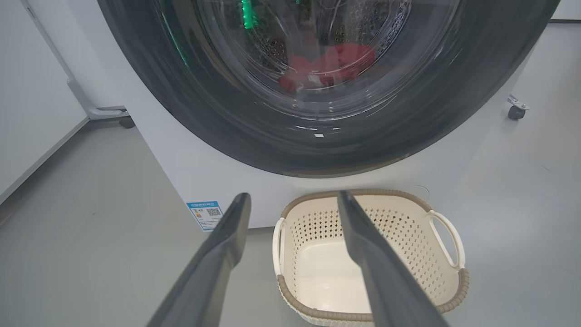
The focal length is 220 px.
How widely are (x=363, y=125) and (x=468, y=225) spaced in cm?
43.1

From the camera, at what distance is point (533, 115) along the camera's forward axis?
869 millimetres

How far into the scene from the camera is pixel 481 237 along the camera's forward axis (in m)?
0.496

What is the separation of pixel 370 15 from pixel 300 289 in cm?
47.0

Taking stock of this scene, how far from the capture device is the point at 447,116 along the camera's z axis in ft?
0.919

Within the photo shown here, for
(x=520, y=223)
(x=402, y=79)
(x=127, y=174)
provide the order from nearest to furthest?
(x=402, y=79) < (x=520, y=223) < (x=127, y=174)

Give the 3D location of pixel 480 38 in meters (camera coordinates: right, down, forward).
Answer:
(0.210, -0.153, 0.233)

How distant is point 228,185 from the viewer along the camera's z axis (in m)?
0.406

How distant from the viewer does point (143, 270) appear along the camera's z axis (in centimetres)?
48.3

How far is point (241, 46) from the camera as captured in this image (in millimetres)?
295

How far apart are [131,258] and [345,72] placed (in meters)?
0.605

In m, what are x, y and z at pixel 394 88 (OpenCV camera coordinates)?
(0.146, -0.124, 0.309)

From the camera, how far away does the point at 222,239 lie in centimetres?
8.1

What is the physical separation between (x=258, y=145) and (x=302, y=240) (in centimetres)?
25.3

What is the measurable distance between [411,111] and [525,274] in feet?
1.484

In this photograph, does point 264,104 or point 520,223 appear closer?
point 264,104

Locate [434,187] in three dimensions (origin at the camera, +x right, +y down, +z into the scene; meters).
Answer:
(0.293, 0.023, 0.447)

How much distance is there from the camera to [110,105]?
3.057ft

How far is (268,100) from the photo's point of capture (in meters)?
0.307

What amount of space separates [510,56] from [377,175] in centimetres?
23.7

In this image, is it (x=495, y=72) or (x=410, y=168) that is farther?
(x=410, y=168)

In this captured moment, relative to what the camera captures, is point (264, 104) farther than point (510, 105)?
No

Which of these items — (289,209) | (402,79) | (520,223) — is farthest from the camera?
(520,223)
